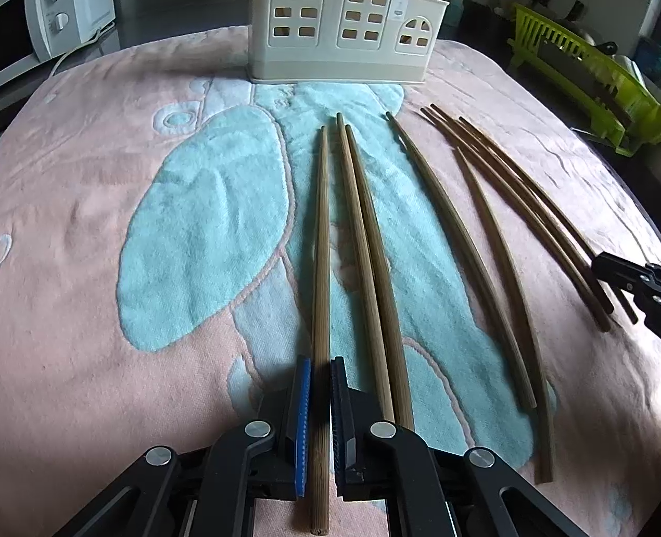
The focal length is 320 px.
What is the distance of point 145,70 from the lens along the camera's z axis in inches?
10.75

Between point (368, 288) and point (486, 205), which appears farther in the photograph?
point (486, 205)

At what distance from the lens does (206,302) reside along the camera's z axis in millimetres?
136

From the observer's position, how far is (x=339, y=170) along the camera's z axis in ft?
0.644

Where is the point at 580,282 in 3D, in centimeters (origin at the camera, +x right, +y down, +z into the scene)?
(17.9, 0.7, 17.8)

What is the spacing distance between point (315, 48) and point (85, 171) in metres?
0.219

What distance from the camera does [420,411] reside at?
0.123 metres

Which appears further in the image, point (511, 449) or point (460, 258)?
point (460, 258)

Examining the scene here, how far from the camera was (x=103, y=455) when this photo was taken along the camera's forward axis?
0.291ft

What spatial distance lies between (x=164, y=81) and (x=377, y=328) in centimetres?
31.0

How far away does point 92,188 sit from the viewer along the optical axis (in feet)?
0.537

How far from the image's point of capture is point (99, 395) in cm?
10.2

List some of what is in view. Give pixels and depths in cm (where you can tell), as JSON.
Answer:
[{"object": "white microwave", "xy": [7, 38]}, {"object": "cream utensil holder", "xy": [345, 17], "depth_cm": 22.1}, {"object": "green dish rack", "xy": [595, 74]}]

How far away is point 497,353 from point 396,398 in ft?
0.200

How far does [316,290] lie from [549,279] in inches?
6.06

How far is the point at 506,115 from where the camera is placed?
31.1 centimetres

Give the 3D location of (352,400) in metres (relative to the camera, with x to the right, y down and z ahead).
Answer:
(0.007, 0.038, 0.087)
